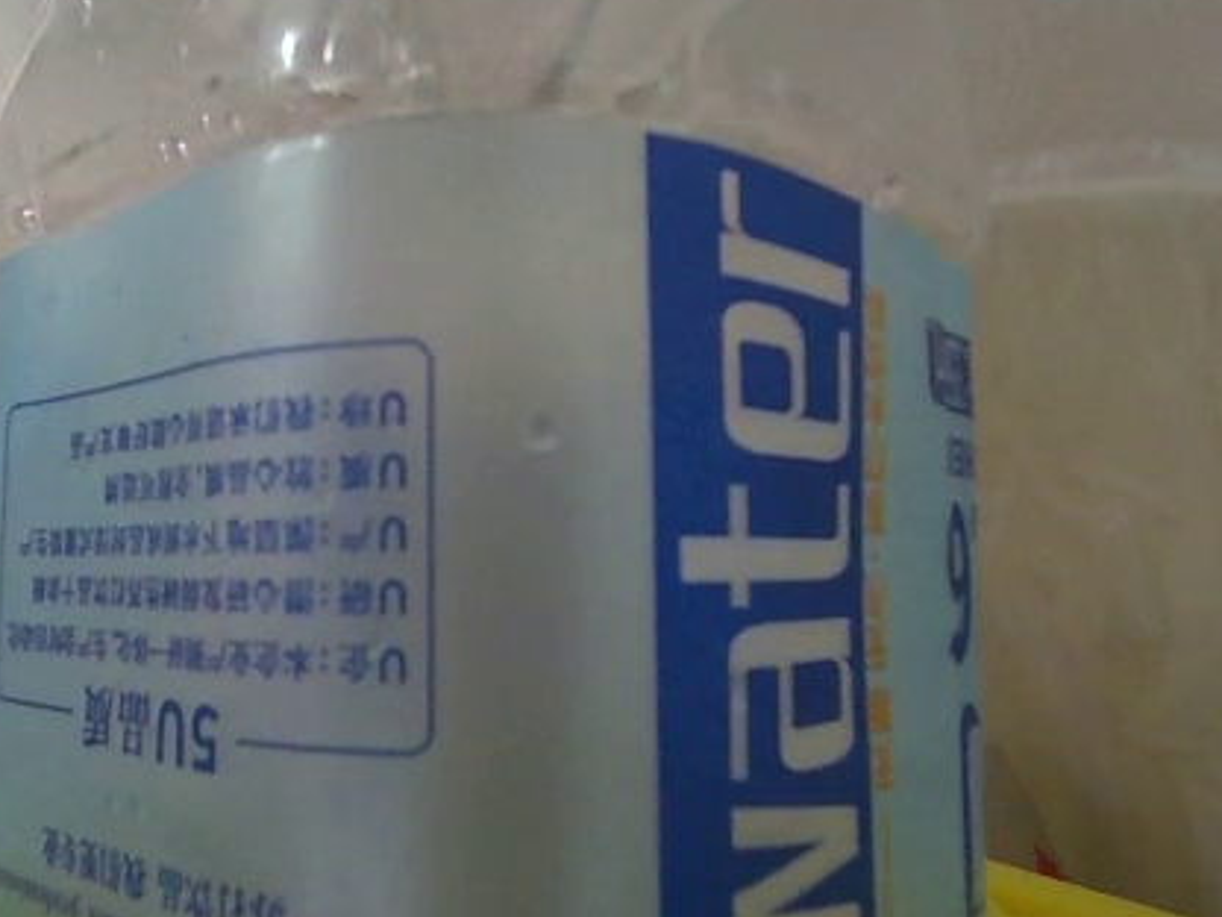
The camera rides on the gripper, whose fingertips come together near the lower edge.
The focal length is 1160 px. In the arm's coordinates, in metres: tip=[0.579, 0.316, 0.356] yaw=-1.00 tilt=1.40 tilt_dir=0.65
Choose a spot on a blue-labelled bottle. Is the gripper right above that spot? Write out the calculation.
Blue-labelled bottle: at (480, 712)
Spot straight below the gripper: (476, 905)
Gap right in the picture ≈ 0.019 m
Gap up in the picture ≈ -0.020 m, ignoring height (the point only appears above the landing spot because of the viewpoint)
Picture right, in the arm's axes = (cos(yaw), sin(yaw)) = (cos(-1.00), sin(-1.00)) = (0.540, -0.841)
Picture up, in the arm's axes = (-sin(yaw), cos(yaw)) = (0.841, 0.540)
Move = gap right × picture right + gap up × picture up = 0.019 × (0.540, -0.841) + (-0.020) × (0.841, 0.540) = (-0.007, -0.027) m
New position = tip + move = (0.579, 0.316) + (-0.007, -0.027) = (0.572, 0.289) m
Length of the move = √((-0.007)² + (-0.027)²) = 0.028 m
Lined up (within 0.02 m)? 0.028 ≥ 0.02, so no
